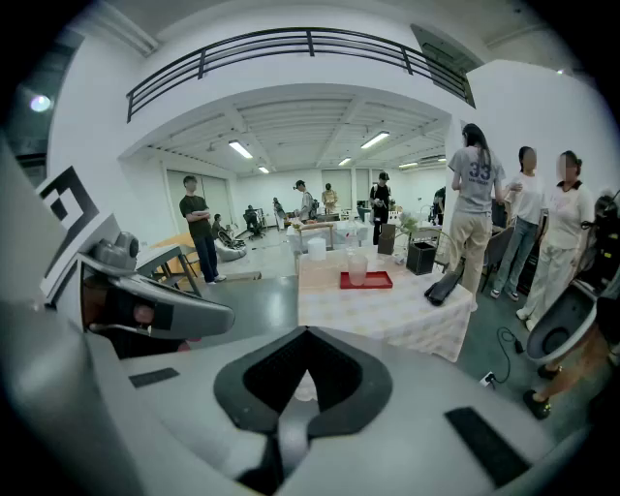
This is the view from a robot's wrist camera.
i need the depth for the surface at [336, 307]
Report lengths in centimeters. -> 43.5 cm
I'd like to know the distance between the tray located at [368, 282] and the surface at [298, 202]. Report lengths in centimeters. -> 509.3 cm
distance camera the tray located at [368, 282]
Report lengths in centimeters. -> 53.6 cm
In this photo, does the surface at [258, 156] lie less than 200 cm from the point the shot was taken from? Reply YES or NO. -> NO
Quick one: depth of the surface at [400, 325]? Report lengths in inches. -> 13.0 in
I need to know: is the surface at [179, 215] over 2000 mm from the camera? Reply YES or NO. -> YES
